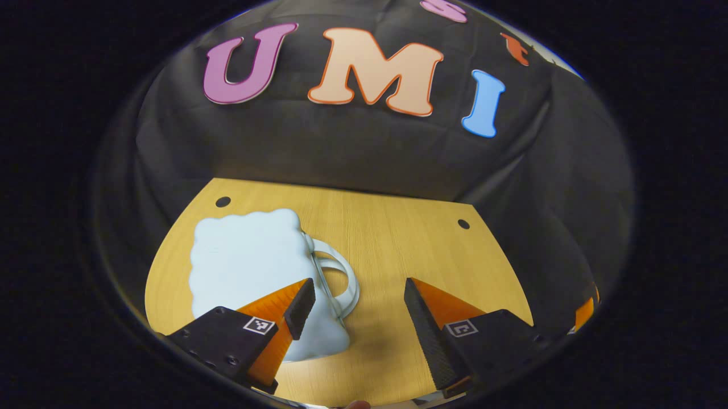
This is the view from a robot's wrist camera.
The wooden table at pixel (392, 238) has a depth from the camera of 51 centimeters.
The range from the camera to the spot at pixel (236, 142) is 44 centimeters.
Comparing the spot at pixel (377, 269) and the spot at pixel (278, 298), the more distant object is the spot at pixel (377, 269).
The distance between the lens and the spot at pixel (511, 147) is 50 centimeters.
